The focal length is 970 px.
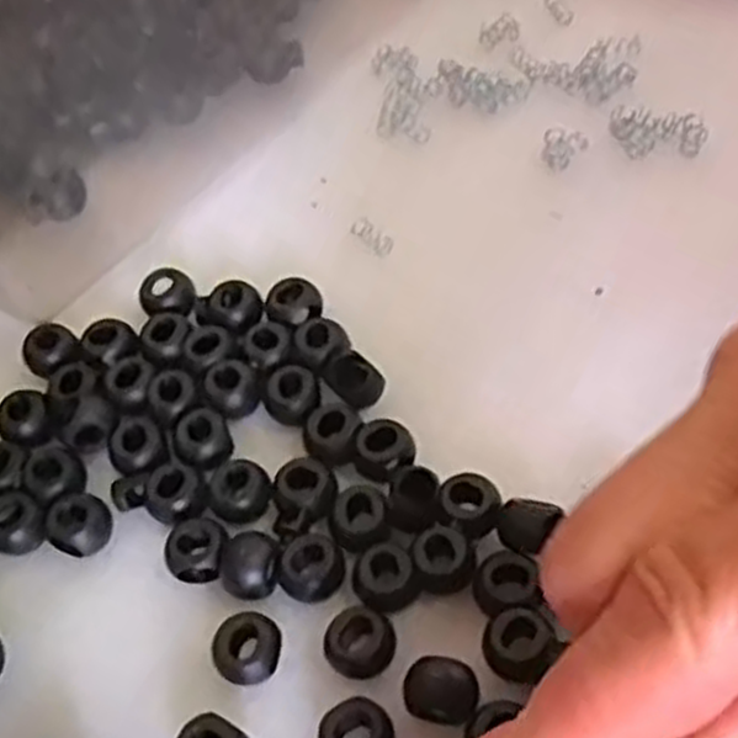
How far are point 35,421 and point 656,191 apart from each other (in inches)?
9.26

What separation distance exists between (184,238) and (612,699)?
27.3 cm

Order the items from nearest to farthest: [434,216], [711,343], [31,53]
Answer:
[711,343] < [434,216] < [31,53]

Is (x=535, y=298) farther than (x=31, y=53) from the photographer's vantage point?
No

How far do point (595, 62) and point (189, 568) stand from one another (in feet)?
0.873

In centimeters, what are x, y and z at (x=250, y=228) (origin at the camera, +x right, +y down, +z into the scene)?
(-4.5, -5.3, 36.9)

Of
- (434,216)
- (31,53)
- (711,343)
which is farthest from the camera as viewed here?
(31,53)

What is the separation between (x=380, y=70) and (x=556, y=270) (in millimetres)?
138

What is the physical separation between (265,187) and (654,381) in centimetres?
16.8

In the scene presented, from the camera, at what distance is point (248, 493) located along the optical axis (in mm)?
289

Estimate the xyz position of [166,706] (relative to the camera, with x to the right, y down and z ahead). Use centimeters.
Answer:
(-5.6, 9.4, 26.7)

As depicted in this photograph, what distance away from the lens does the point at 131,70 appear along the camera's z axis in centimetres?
41.1

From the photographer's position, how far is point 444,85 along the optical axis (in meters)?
0.405

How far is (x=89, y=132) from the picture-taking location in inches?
15.68

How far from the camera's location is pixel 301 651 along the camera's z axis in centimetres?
26.7

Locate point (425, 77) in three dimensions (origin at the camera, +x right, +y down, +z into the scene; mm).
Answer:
(24, -122, 409)

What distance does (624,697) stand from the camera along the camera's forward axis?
0.135 meters

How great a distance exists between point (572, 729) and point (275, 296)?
21.5 cm

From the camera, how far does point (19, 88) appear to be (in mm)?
409

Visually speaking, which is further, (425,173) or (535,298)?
(425,173)

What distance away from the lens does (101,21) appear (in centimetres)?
42.2

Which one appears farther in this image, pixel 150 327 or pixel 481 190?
pixel 481 190

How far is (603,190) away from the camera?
0.362m
